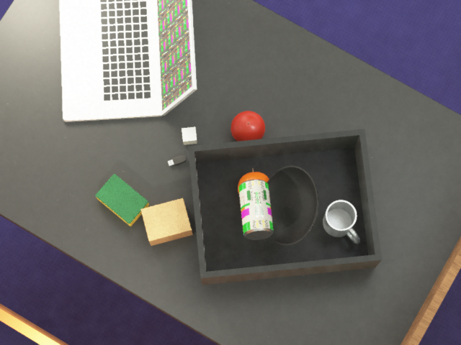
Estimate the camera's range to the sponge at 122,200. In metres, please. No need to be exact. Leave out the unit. 2.7
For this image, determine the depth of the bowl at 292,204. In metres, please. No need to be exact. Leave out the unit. 2.6
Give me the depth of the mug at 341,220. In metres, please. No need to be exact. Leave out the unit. 2.7
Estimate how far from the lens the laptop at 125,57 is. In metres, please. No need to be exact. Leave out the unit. 2.8
